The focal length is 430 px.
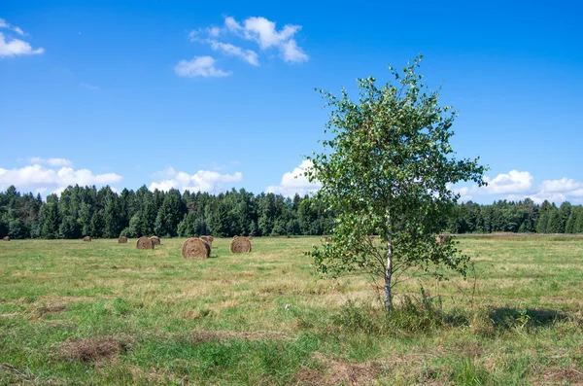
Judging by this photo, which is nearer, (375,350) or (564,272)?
(375,350)

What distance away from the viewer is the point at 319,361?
24.0 ft

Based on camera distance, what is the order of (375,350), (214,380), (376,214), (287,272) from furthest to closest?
(287,272), (376,214), (375,350), (214,380)

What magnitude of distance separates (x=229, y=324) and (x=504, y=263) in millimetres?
22746

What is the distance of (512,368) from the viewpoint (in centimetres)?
709

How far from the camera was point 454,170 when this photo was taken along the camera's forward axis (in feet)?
33.7

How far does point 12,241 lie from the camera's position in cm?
7269

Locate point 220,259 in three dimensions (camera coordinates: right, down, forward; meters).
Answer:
(-5.32, 4.92, 32.28)

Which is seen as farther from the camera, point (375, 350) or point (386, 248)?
point (386, 248)

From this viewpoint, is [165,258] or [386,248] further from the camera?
[165,258]

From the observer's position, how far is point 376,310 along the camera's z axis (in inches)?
411

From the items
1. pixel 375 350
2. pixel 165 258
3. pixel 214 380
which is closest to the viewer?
pixel 214 380

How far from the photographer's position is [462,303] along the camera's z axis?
1315 centimetres

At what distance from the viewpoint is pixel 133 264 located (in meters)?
26.5

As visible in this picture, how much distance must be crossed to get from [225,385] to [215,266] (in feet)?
64.5

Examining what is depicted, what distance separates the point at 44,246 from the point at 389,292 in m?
52.8

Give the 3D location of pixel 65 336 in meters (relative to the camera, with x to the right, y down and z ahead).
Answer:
(-4.74, 3.02, 9.09)

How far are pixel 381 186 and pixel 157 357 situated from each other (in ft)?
19.8

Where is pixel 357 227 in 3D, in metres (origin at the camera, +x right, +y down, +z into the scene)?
(1.50, 0.78, 9.93)

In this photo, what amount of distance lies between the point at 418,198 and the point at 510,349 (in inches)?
143

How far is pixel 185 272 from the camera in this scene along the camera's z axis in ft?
73.2

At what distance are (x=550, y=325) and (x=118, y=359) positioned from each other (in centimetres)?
963

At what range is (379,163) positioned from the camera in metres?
10.2
